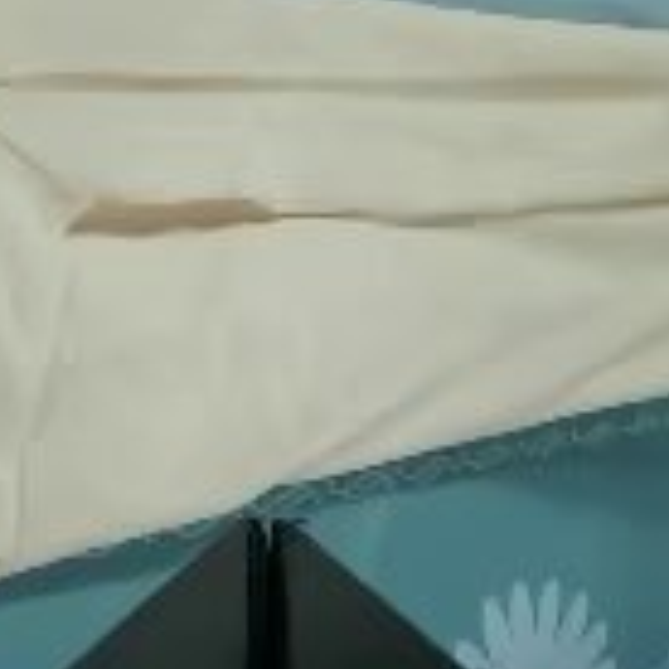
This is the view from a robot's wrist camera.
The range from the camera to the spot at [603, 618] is 496 millimetres.
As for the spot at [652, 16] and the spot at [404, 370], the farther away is the spot at [652, 16].
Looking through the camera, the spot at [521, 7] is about 483 millimetres away.
